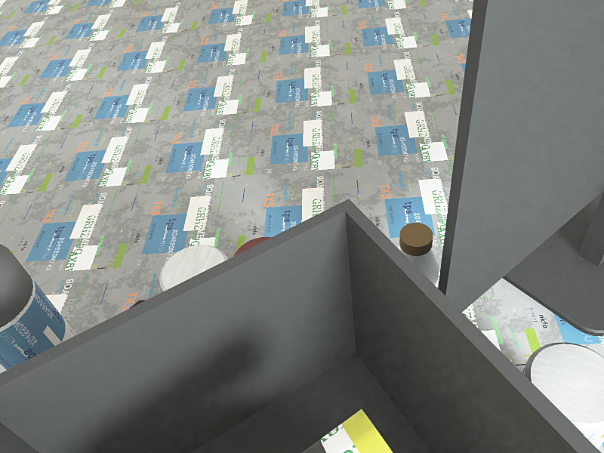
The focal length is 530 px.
<question>Judging by depth only, is the surface at x=174, y=76 nearer to the viewer than the surface at x=322, y=136?
a) Yes
b) No</question>
<answer>b)</answer>
<question>What is the depth value of the surface at x=599, y=19?
a) 14 cm
b) 22 cm
c) 9 cm
d) 33 cm</question>
<answer>d)</answer>
<question>Is the surface at x=29, y=370 farther from the camera than the surface at x=544, y=265?
a) No
b) Yes</question>
<answer>a)</answer>
<question>Tell me: the surface at x=532, y=261 or the surface at x=156, y=314, which is nearer the camera?
a) the surface at x=532, y=261
b) the surface at x=156, y=314</question>
<answer>b)</answer>
